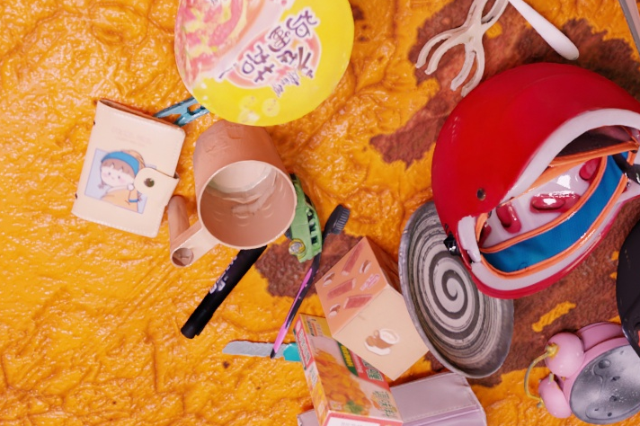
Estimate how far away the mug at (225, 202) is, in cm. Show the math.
Opposite edges: (232, 123), (232, 248)
True size ≈ 11.1 cm
Size in the image = 248 − 123 = 125 px
Focal length ≈ 820 px
Depth = focal length × true size ÷ size in the image = 820 × 11.1 ÷ 125 = 72.8 cm
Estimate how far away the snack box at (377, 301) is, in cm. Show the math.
Opposite edges: (344, 255), (397, 379)
True size ≈ 13.6 cm
Size in the image = √((397 − 344)² + (379 − 255)²) = 135 px
Depth = focal length × true size ÷ size in the image = 820 × 13.6 ÷ 135 = 82.6 cm
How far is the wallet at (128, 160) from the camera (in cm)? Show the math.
Opposite edges: (144, 114), (117, 229)
True size ≈ 10.7 cm
Size in the image = √((144 − 117)² + (229 − 114)²) = 118 px
Depth = focal length × true size ÷ size in the image = 820 × 10.7 ÷ 118 = 74.4 cm
